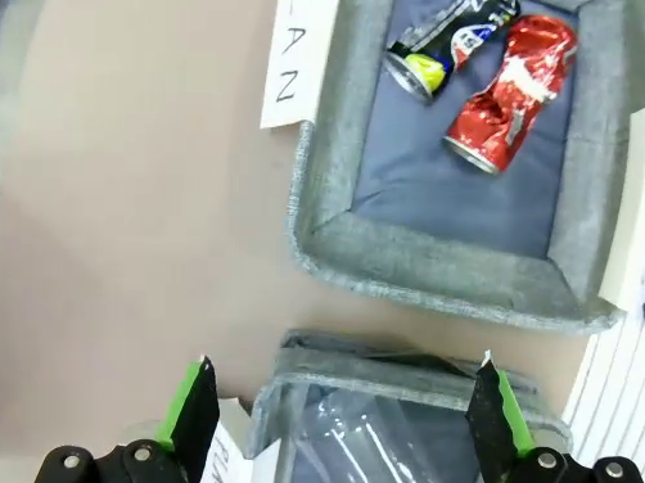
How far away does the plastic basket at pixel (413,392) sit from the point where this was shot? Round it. 0.27 meters
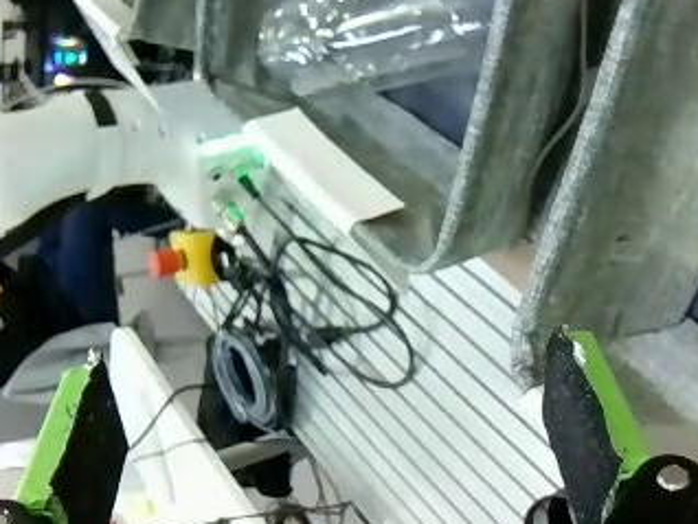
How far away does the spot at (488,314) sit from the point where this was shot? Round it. 0.70 meters
